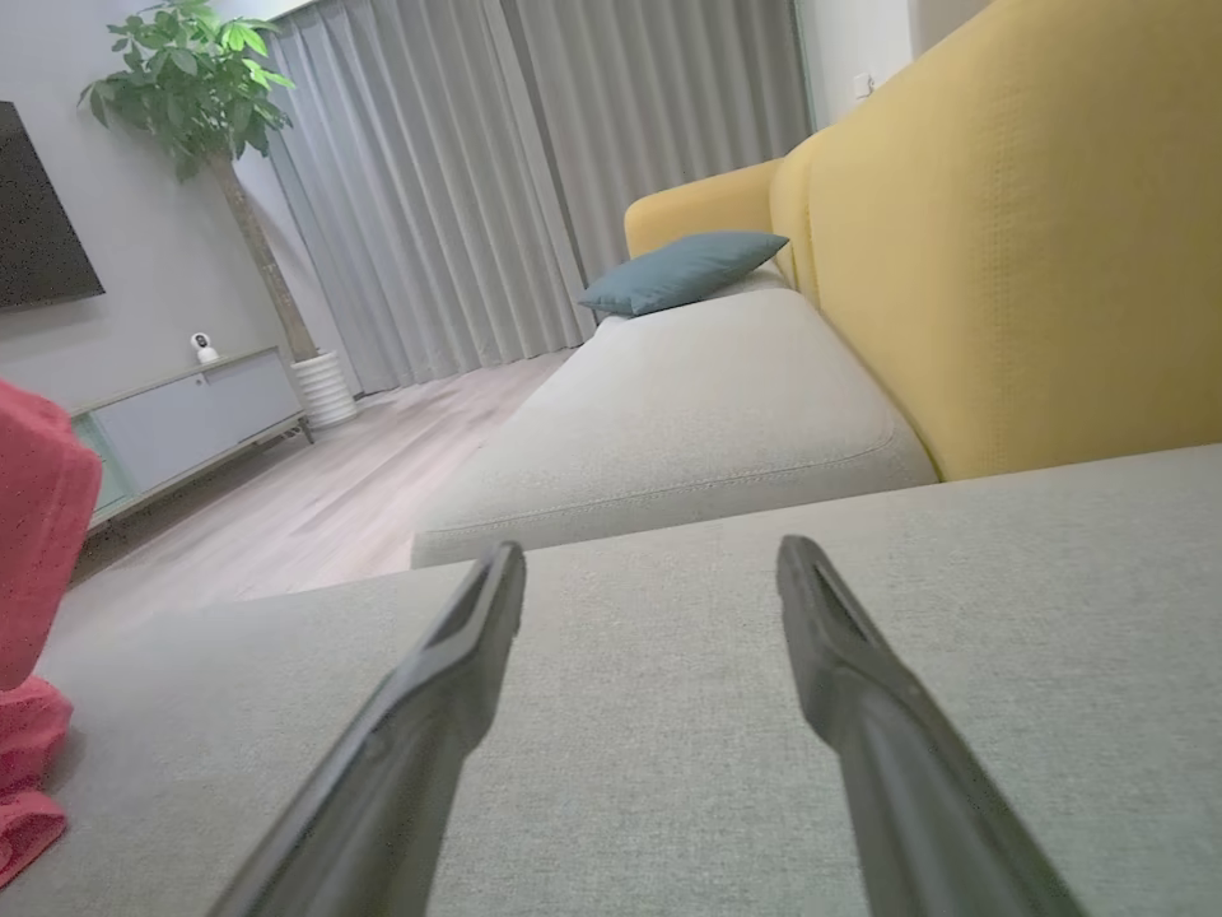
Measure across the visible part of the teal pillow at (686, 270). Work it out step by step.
Actual size: about 51.5 cm
Opposite edges: (597, 309), (772, 234)
Size in pixels = sqrt((772 - 597)^2 + (309 - 234)^2) = 190 px
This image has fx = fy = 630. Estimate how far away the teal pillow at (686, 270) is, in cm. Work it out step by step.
Distance = focal length * actual size / size in pixels = 630 * 51.5 / 190 = 170.8 cm
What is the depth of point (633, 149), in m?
3.350
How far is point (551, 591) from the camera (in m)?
0.389
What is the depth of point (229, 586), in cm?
161.5
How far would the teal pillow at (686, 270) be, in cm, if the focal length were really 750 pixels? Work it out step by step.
Distance = focal length * actual size / size in pixels = 750 * 51.5 / 190 = 203.3 cm
